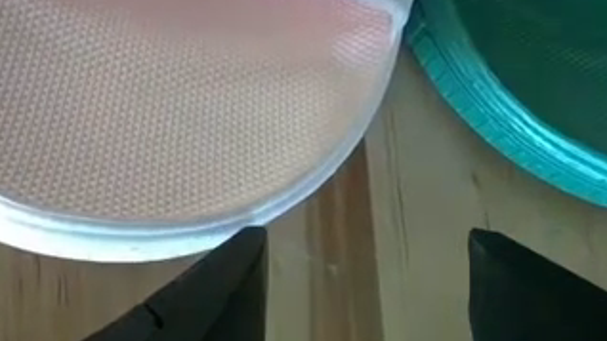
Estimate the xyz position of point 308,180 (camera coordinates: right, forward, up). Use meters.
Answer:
(0.001, 0.124, -0.002)

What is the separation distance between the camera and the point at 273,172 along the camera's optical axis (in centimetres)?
12.2

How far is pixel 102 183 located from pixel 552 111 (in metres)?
0.105

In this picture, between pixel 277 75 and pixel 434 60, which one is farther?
pixel 434 60

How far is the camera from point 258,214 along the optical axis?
0.392 feet

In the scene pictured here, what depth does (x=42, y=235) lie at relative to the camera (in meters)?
0.108

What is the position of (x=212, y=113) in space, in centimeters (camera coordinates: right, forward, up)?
(-1.8, 12.3, 1.1)

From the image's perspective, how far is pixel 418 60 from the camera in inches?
6.75

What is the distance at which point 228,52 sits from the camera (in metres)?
0.128

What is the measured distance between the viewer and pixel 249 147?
0.122 m

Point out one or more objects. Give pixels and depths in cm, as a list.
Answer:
- pink slide (155,52): 12.4 cm

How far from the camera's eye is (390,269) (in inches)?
5.98

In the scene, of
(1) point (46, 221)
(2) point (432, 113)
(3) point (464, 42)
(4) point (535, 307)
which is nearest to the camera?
(4) point (535, 307)

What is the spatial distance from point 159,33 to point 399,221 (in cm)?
7.4

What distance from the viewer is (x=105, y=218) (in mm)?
109

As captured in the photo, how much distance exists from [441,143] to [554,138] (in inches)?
1.19
